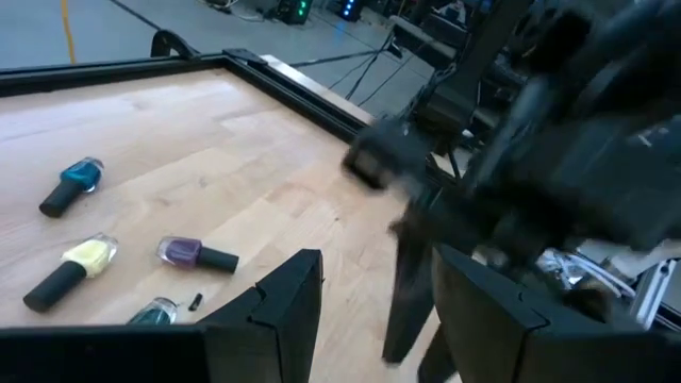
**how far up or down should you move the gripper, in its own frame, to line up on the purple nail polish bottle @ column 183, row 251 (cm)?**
You'd move 8.0 cm down.

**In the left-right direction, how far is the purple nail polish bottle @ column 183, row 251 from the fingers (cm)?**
Probably 13.8 cm to the left.

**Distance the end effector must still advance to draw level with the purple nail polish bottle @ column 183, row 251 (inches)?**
Around 5.7 in forward.

